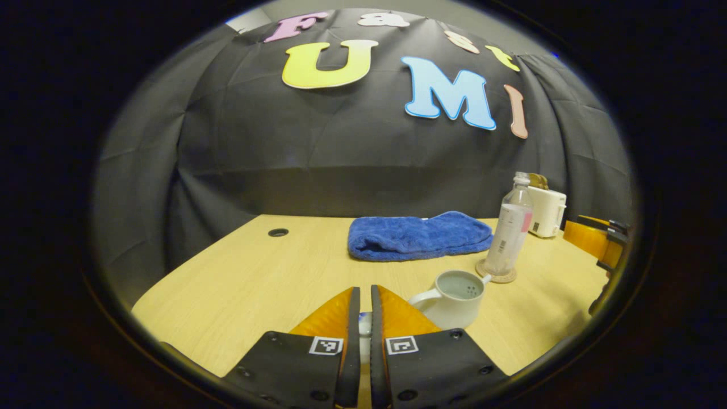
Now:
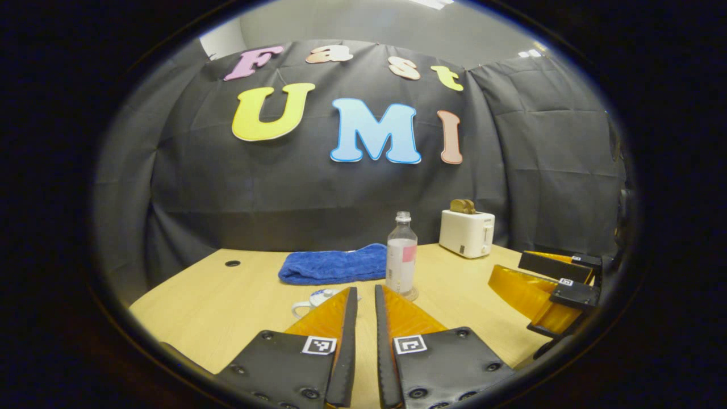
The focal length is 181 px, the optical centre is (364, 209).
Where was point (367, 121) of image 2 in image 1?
[441, 80]
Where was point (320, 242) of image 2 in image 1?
[387, 208]
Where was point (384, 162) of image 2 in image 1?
[461, 124]
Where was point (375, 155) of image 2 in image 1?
[452, 115]
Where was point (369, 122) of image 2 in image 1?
[443, 82]
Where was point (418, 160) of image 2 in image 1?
[493, 127]
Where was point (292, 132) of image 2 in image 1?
[360, 80]
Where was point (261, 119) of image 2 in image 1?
[319, 68]
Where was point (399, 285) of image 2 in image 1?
[508, 260]
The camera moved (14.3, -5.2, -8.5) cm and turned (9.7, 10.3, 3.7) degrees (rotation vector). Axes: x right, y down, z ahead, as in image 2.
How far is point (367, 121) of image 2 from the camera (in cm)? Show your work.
Match in image 1: (441, 80)
Lens distortion: too large to triangulate
Depth by eye ≈ 67.9 cm
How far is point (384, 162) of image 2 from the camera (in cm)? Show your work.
Match in image 1: (461, 124)
Lens distortion: too large to triangulate
Depth by eye ≈ 70.4 cm
